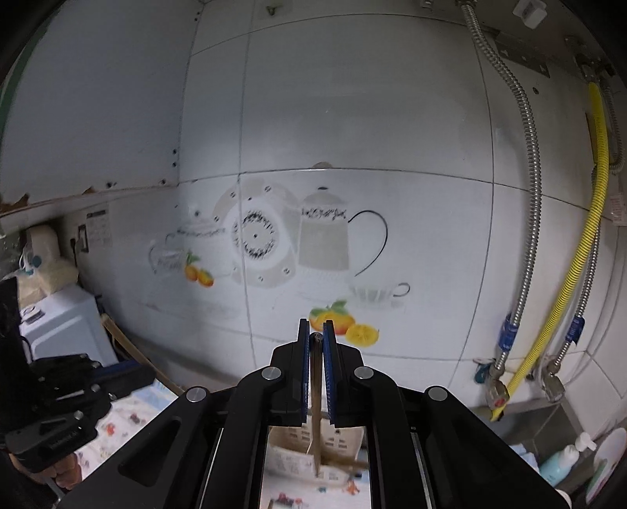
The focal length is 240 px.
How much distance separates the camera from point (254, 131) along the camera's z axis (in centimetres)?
28.1

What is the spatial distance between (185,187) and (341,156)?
9.74 inches

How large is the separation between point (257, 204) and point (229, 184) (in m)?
0.056

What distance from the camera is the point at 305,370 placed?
0.083 meters

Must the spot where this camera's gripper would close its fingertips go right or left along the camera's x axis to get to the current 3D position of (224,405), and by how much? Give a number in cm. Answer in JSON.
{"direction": "left", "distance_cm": 3.0}

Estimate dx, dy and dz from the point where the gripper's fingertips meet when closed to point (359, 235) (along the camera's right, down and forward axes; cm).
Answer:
(5.6, -7.3, 15.6)

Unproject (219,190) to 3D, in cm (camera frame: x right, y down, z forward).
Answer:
(-13.4, -11.0, 31.8)

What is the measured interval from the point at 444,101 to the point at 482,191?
0.119 m

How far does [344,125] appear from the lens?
0.825 feet

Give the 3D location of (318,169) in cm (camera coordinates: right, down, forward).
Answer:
(0.6, -11.8, 27.7)

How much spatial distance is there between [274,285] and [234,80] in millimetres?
315

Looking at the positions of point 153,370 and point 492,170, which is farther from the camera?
point 492,170

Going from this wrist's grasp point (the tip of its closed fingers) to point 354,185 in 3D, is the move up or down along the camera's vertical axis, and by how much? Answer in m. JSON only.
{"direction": "up", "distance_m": 0.131}

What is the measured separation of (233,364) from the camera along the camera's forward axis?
41.2cm

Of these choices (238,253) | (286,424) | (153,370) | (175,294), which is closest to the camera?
(286,424)

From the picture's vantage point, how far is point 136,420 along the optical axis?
1.147 feet

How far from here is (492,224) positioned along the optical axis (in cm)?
23.3

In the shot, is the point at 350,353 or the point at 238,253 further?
the point at 238,253

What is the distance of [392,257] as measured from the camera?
0.281m

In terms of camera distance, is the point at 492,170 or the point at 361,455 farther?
the point at 361,455

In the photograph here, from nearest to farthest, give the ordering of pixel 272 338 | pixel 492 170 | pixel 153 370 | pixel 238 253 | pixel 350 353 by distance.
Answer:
pixel 350 353 → pixel 153 370 → pixel 492 170 → pixel 238 253 → pixel 272 338

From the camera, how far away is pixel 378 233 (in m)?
0.278

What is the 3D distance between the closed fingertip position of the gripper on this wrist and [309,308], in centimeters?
20.3

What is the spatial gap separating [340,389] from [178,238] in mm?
386

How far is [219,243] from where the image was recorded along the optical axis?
34.3 cm

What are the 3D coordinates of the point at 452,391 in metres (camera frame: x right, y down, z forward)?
(0.229, 0.205, 0.307)

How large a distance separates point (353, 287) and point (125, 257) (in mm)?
498
